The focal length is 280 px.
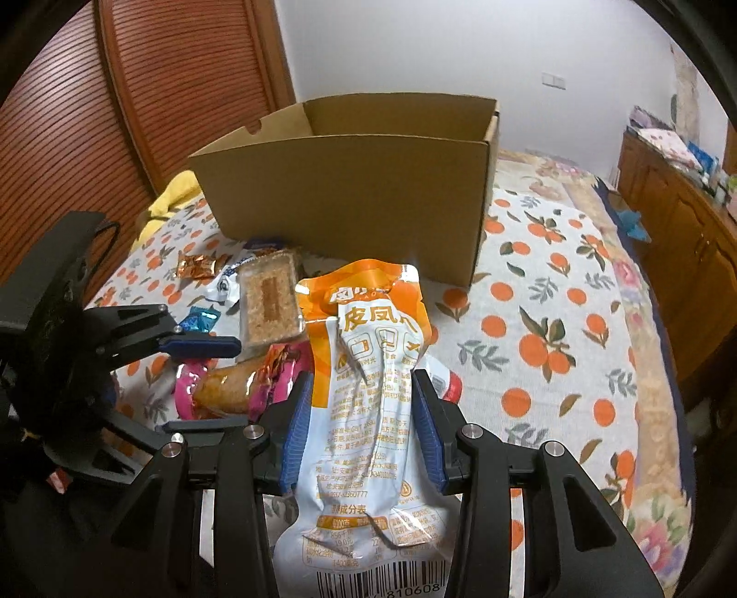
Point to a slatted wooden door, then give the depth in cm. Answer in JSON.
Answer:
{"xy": [184, 92], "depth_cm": 63.5}

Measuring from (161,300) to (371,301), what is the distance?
0.281 meters

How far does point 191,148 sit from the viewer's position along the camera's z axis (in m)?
0.770

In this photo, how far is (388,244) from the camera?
22.5 centimetres

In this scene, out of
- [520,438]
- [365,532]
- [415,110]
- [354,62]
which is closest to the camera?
[365,532]

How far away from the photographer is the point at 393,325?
0.113 m

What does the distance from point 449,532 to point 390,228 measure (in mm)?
197

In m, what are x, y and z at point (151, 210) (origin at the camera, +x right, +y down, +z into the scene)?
(-0.550, -0.249, 0.567)

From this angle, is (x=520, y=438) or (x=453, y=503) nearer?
(x=453, y=503)

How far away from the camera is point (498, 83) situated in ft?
4.176

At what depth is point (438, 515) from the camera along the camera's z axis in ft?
0.227

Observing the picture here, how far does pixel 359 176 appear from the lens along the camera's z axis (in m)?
0.185

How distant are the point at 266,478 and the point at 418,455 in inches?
2.06

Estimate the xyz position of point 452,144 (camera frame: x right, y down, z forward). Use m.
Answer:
(0.052, -0.093, 0.139)

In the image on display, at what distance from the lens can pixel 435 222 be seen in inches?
7.41

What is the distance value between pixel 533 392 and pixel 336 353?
135mm

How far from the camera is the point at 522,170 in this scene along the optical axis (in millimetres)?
971

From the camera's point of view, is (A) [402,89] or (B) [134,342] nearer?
(B) [134,342]
